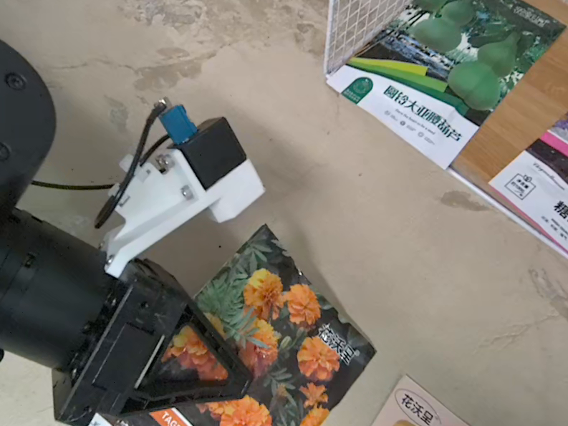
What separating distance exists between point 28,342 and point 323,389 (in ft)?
0.560

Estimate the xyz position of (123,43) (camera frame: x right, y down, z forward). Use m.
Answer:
(-0.145, -0.143, 0.434)

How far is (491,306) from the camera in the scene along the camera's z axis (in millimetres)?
323

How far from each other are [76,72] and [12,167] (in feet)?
1.005

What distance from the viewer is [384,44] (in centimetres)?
40.7

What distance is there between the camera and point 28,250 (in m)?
0.206

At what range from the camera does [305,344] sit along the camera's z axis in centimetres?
31.2

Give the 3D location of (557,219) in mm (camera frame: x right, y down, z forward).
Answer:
(189, 4, 332)

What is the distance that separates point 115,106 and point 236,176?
0.194 metres

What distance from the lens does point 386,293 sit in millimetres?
328

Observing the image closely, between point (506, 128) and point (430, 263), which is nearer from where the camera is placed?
point (430, 263)

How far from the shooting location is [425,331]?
31.6cm

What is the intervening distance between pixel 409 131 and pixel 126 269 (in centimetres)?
23.6

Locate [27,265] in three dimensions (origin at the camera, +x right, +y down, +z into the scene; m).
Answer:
(-0.108, 0.020, 0.204)

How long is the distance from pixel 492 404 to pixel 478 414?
1.1 centimetres

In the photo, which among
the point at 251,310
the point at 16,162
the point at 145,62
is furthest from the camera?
the point at 145,62

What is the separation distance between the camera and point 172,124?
0.833ft

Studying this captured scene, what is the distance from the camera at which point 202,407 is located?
297mm

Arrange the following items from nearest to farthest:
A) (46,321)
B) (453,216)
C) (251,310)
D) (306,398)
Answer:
(46,321) → (306,398) → (251,310) → (453,216)

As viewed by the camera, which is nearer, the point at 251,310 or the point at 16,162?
the point at 16,162

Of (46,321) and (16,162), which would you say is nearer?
(16,162)

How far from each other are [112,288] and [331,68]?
0.854ft

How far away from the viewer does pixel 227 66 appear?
0.418 meters
